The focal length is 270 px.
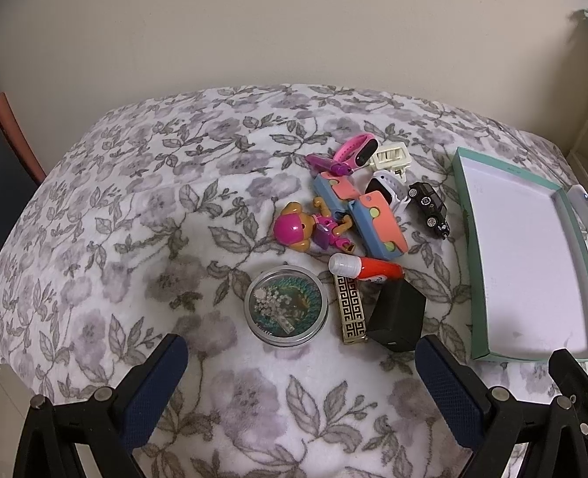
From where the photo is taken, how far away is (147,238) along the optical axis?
30.6cm

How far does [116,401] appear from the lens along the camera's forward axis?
5.7 cm

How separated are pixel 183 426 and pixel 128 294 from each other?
159 millimetres

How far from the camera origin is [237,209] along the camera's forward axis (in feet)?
1.05

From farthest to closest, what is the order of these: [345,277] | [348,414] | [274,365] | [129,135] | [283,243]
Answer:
[129,135] → [283,243] → [345,277] → [274,365] → [348,414]

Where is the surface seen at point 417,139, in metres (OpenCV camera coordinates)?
(0.197, -0.164, 0.384)

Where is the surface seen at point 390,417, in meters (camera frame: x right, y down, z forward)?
(0.080, 0.146, 0.177)

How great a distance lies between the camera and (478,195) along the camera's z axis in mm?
307

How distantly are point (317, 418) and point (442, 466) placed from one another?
0.411 feet

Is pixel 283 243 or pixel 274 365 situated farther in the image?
pixel 283 243

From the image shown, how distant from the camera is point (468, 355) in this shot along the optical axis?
0.651 feet

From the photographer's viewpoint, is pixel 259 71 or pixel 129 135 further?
pixel 259 71

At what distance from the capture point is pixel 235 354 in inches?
8.67

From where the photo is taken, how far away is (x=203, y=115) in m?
0.48

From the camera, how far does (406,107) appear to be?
445 mm

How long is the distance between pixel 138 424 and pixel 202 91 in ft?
2.19

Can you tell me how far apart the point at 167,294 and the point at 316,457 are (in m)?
0.21

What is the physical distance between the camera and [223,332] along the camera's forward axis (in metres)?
0.23

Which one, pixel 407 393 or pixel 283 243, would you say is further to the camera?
pixel 283 243

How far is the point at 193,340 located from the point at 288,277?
110 mm

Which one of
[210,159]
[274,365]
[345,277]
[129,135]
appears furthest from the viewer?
[129,135]

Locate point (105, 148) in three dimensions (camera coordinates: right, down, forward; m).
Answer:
(-0.419, -0.210, 0.471)

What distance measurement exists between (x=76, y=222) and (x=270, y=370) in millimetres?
394
